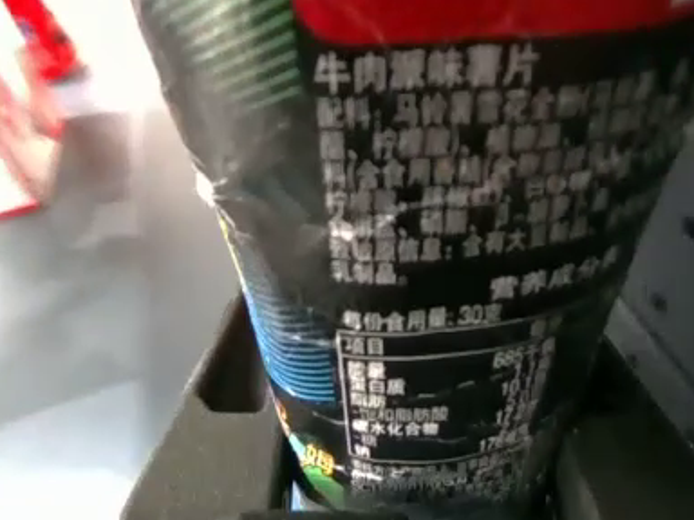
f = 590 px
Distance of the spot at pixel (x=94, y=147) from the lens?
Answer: 36.2 centimeters
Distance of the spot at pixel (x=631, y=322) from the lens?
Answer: 17.8 centimeters
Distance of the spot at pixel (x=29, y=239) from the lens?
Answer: 30.8 centimeters
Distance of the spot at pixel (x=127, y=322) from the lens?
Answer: 26.0 centimeters
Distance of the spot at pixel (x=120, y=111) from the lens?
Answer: 38.9 centimeters
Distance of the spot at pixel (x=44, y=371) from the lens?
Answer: 24.7 centimeters
